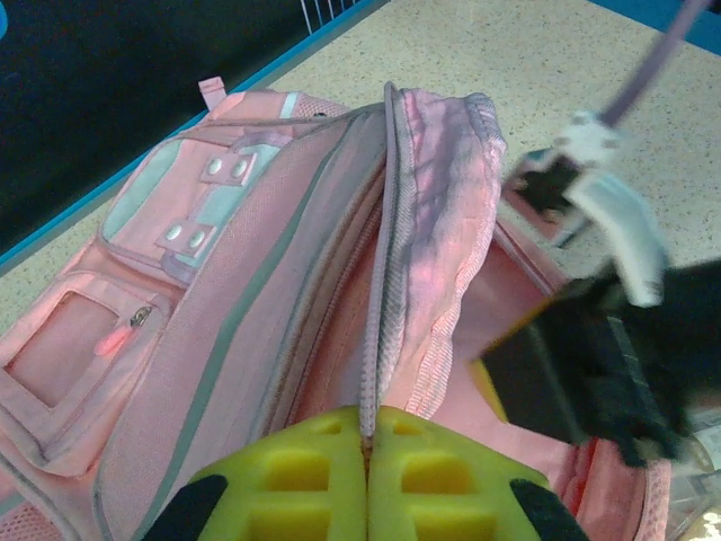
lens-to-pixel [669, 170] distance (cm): 38
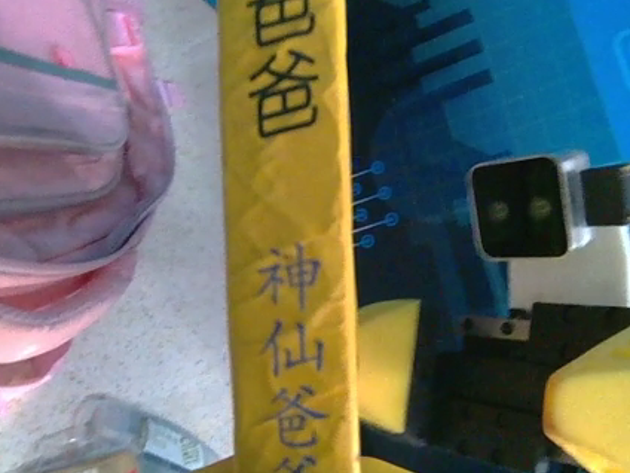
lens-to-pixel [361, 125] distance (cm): 80
